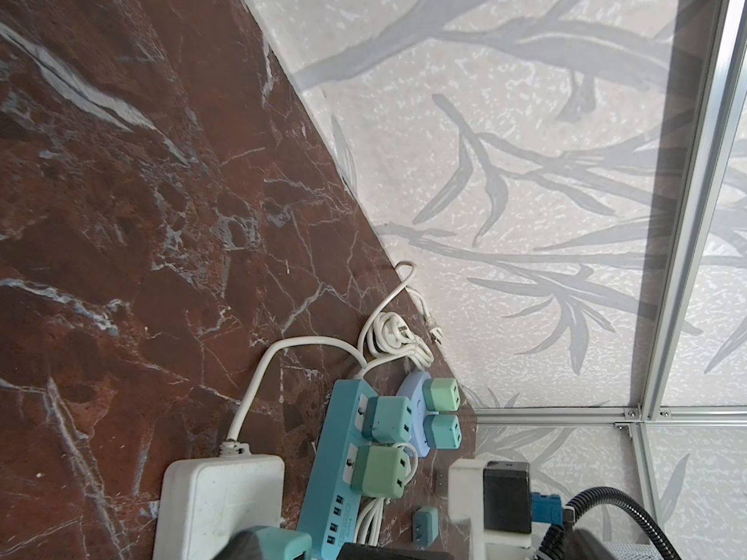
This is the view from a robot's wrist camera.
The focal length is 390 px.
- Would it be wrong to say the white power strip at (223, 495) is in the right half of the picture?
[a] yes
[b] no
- [a]
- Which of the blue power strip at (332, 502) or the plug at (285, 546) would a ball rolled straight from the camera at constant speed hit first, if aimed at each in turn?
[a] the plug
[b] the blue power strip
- [a]
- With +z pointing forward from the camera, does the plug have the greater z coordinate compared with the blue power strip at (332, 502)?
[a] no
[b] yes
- [a]
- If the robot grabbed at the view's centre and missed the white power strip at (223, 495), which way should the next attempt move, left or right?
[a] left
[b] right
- [a]
